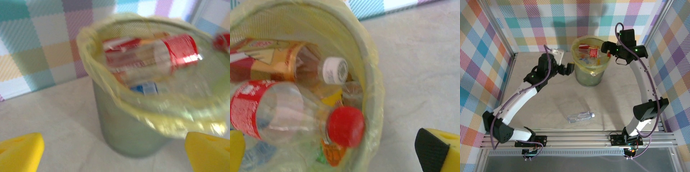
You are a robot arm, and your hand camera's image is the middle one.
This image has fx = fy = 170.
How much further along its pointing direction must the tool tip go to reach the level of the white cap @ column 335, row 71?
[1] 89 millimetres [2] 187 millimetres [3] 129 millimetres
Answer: 1
